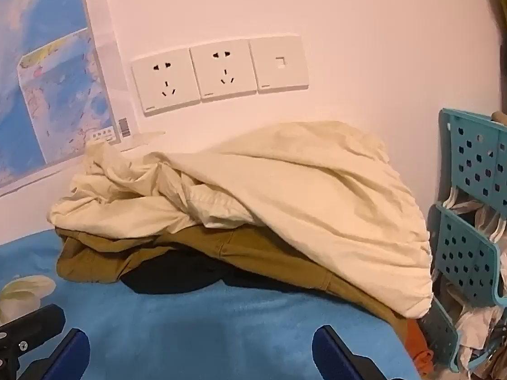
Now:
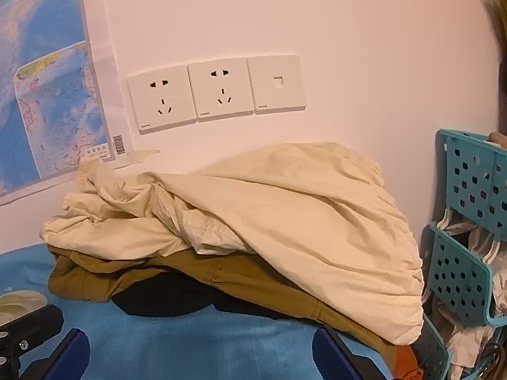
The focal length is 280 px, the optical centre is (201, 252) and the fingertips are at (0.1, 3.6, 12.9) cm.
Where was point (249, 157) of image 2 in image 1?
[254, 135]
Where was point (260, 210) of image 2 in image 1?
[268, 183]
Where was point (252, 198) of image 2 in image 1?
[259, 171]
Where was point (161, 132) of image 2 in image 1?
[166, 114]
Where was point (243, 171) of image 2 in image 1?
[249, 148]
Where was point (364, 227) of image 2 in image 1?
[371, 199]
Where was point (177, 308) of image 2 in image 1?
[186, 285]
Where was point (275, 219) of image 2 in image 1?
[283, 191]
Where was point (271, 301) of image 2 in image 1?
[281, 273]
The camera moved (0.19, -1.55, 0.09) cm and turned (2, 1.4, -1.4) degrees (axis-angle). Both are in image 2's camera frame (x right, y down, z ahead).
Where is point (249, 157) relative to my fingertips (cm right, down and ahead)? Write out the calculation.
Match in image 1: (254, 135)
Lens distortion: small
With the camera's turn undone = (254, 135) rotated by (-2, -1.4, 1.4) degrees = (249, 148)
Shift in y = 148 - 157 = -9 px, too small to triangulate
Depth by eye: about 33.2 cm
Right of the camera: about 5.9 cm
Down from the camera: about -11.9 cm
Offset = (right, down, depth) - fingertips = (5.9, -11.9, 33.2) - (0.1, 3.6, 12.9) = (5.8, -15.5, 20.3) cm
Between the fingers? no
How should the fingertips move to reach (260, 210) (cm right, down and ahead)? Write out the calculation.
Match in image 1: (268, 183)
Lens distortion: too large to triangulate
Depth by eye: about 25.9 cm
Right of the camera: about 5.6 cm
Down from the camera: about -4.0 cm
Offset = (right, down, depth) - fingertips = (5.6, -4.0, 25.9) - (0.1, 3.6, 12.9) = (5.5, -7.6, 13.0) cm
Between the fingers? no
